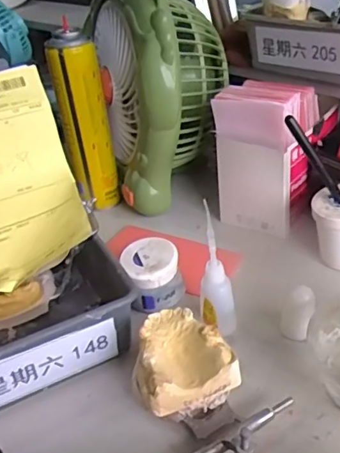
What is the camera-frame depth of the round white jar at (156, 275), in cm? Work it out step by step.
Opposite edges: (142, 238), (164, 309)
Real span across the line of sight ~ 6.6 cm
Apparent span = sqrt((164 - 142)**2 + (309 - 238)**2) = 74 px
Focal length ~ 510 px
Distance = focal length * real span / apparent span = 510 * 6.6 / 74 = 45.5 cm
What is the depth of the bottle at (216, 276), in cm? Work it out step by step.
Opposite edges: (204, 199), (222, 335)
Real span across the line of sight ~ 11.1 cm
Apparent span = sqrt((222 - 204)**2 + (335 - 199)**2) = 137 px
Distance = focal length * real span / apparent span = 510 * 11.1 / 137 = 41.3 cm
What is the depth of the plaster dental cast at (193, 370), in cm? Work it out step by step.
Opposite edges: (180, 307), (180, 420)
Real span across the line of sight ~ 8.2 cm
Apparent span = 420 - 307 = 113 px
Distance = focal length * real span / apparent span = 510 * 8.2 / 113 = 37.0 cm
